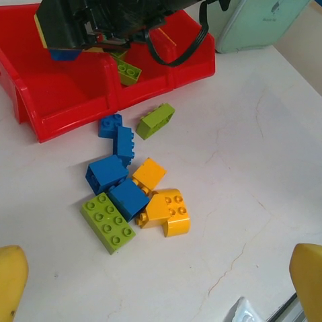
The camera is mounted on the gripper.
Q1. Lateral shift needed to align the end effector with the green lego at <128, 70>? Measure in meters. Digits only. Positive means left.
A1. +0.047

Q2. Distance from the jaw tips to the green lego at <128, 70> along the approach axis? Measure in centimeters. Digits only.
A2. 38.8

